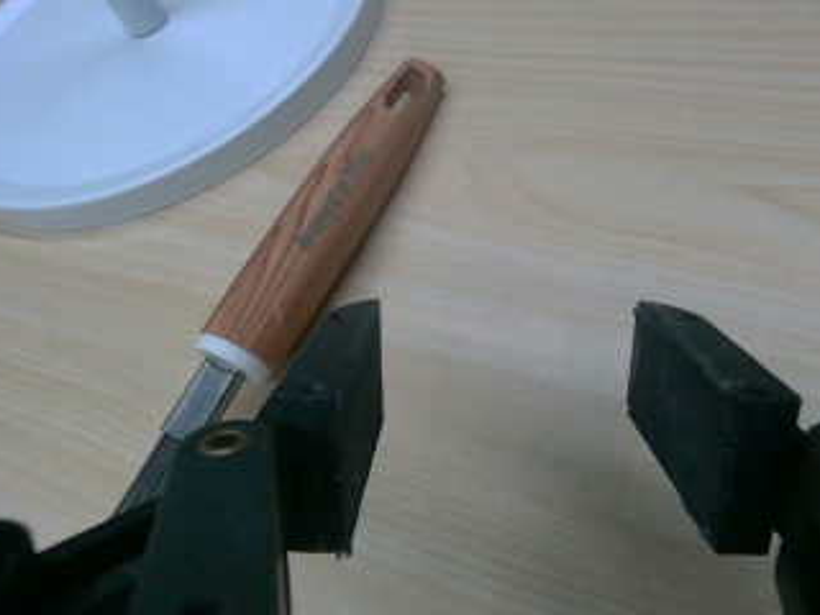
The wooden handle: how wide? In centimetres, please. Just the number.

2.2

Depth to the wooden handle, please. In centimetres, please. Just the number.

14.7

